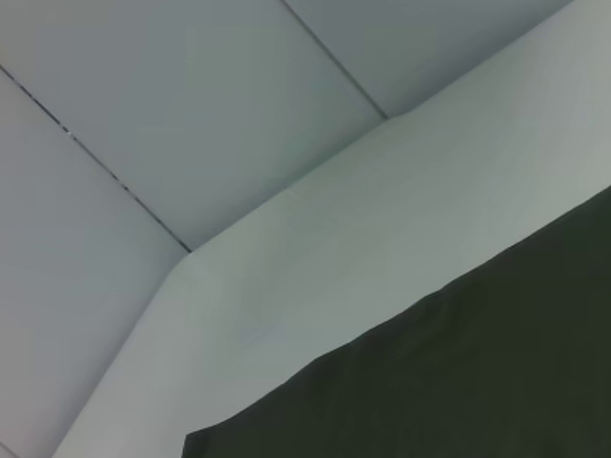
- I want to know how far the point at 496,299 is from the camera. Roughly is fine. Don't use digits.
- Five hundred eighty-five millimetres
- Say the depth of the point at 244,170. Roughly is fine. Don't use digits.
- One thousand one hundred eighty-eight millimetres
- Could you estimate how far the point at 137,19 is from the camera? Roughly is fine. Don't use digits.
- One thousand ninety-six millimetres
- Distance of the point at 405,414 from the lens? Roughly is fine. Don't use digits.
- Five hundred sixty-three millimetres
